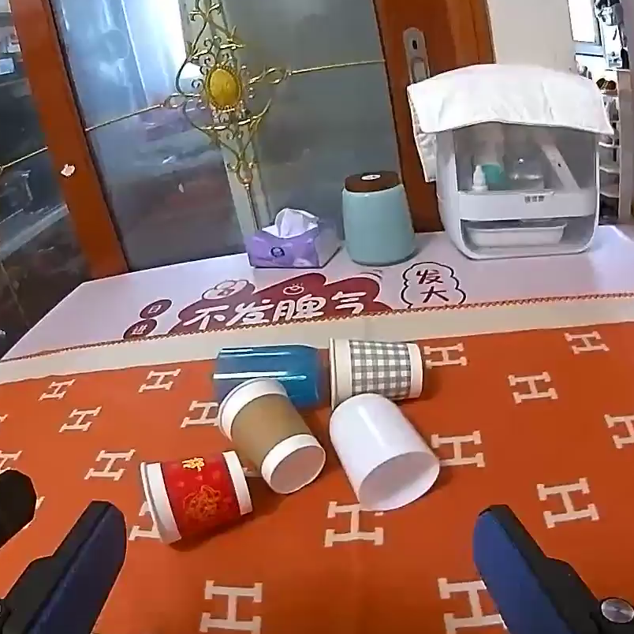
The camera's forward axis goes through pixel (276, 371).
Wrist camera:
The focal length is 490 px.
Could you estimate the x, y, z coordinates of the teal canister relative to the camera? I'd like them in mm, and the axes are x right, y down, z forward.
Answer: (128, -279, 746)
